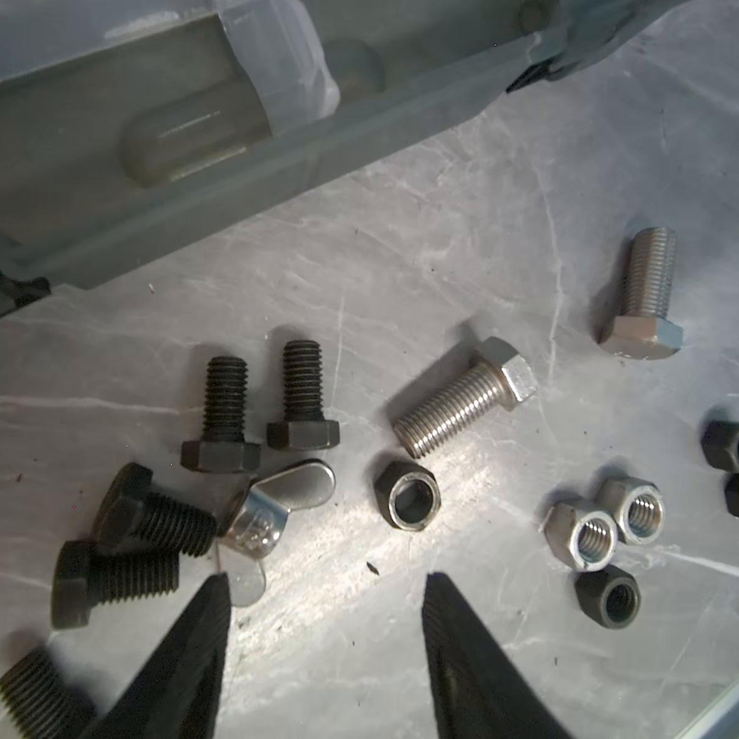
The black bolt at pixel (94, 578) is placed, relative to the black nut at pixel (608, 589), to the left in this shot.
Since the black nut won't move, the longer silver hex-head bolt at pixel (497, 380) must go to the right in the image to meet it.
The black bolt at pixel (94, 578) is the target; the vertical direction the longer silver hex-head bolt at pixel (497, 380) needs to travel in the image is down.
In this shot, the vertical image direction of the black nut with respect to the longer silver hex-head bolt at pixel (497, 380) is down.
